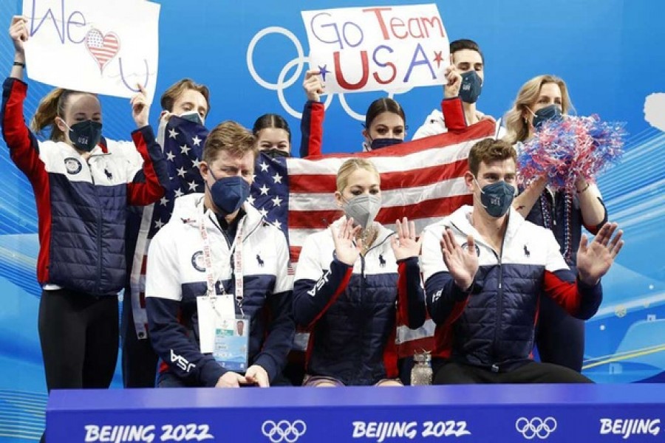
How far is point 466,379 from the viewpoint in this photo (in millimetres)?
4176

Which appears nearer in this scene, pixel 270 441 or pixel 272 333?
pixel 270 441

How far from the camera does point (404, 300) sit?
434cm

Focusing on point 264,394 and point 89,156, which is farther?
point 89,156

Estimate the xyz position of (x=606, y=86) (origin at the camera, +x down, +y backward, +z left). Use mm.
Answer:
(-984, -6715, -1993)

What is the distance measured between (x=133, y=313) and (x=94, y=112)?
107 cm

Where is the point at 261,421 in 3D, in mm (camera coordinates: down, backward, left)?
(594, -2740, 211)

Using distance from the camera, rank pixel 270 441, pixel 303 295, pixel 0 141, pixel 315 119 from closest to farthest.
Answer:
1. pixel 270 441
2. pixel 303 295
3. pixel 315 119
4. pixel 0 141

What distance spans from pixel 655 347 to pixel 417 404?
4.40 meters

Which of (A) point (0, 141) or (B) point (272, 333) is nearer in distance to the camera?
(B) point (272, 333)

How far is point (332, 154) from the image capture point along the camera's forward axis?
518 cm

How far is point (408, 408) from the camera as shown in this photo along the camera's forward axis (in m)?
2.77

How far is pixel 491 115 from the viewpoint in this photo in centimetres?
664

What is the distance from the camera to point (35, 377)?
6410mm

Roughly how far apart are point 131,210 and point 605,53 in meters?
3.68

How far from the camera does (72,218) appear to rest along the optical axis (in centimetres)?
457

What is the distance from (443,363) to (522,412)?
1.55m

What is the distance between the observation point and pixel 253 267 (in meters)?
4.34

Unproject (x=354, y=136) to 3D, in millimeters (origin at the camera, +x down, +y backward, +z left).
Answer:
(-608, -6594, -155)

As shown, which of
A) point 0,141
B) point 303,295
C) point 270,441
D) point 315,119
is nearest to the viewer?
point 270,441

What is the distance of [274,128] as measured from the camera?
5402mm

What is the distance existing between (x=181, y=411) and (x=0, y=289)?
4047mm

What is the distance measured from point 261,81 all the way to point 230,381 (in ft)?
10.1
